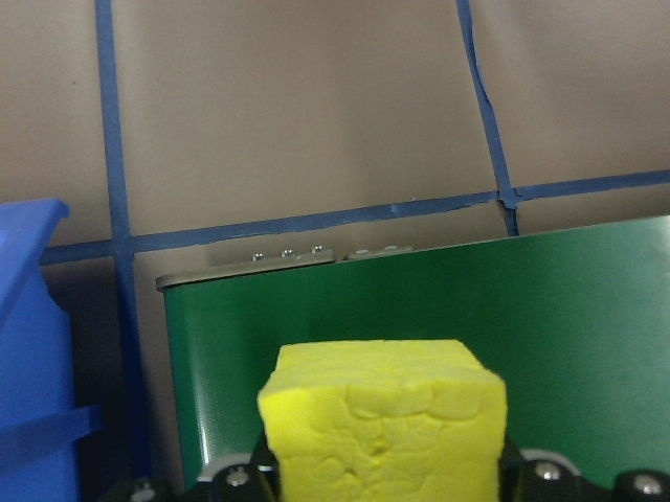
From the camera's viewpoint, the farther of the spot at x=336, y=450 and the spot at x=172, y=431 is the spot at x=172, y=431.
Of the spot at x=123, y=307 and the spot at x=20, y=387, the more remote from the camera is the spot at x=123, y=307.
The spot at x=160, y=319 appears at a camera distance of 11 inches.
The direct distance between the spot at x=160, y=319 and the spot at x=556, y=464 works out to 9 inches.
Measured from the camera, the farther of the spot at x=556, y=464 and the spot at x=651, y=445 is the spot at x=651, y=445.
